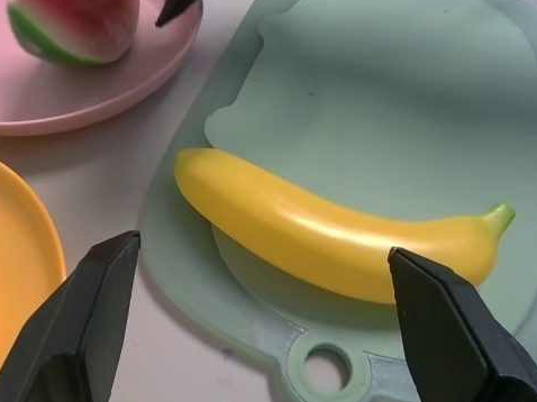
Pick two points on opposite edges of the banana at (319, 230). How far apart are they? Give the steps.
Physical span ≈ 13.8 cm
Edges: (192, 206), (494, 263)
Apparent span = √((494 - 192)² + (263 - 206)²) = 307 px
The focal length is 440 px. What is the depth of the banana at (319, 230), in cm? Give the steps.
Distance from the camera = focal length × physical span / apparent span = 440 × 13.8 / 307 = 19.8 cm
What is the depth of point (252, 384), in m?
0.188
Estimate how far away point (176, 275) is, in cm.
21.1
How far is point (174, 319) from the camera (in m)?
0.203
